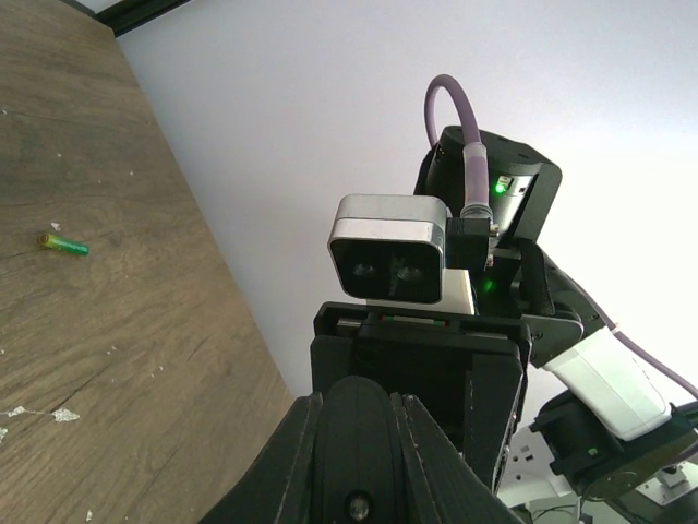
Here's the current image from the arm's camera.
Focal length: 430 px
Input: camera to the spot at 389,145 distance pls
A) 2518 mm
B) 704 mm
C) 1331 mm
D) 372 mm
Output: B
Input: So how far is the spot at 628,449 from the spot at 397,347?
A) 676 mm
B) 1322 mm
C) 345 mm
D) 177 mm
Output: C
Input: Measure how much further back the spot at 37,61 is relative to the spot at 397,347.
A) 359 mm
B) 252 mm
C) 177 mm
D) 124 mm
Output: B
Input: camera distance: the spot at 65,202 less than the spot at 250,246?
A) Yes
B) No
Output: A
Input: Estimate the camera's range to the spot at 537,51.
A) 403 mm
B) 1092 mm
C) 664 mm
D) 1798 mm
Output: C
